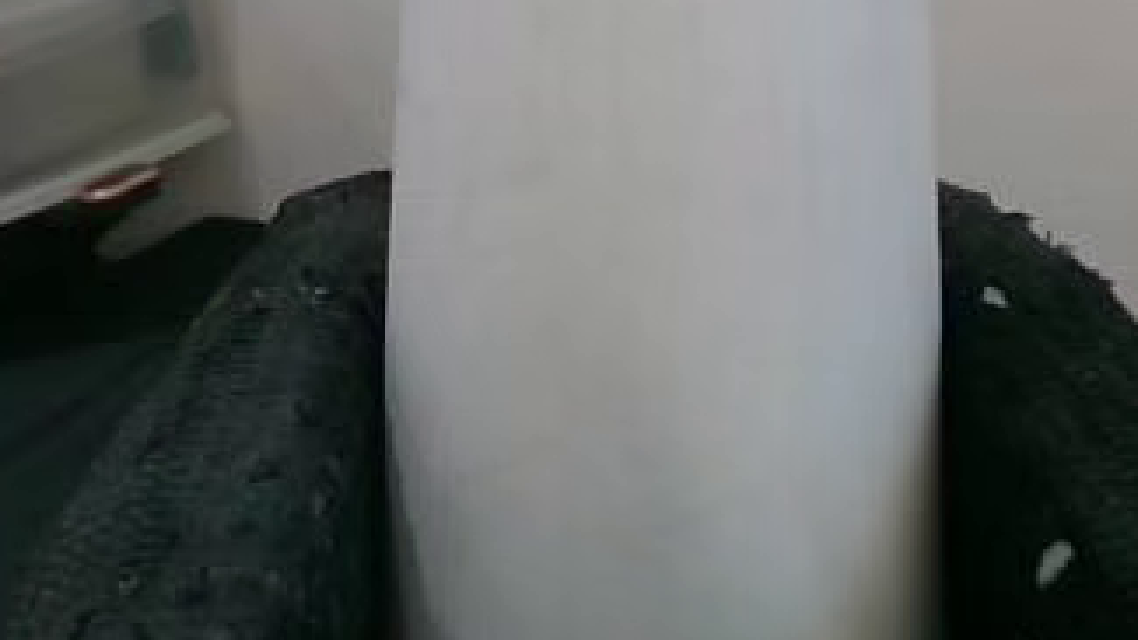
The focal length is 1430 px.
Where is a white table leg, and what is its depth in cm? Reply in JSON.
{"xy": [667, 82], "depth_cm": 6.8}
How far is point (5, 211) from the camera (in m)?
0.839
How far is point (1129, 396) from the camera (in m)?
0.066
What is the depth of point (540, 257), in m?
0.068
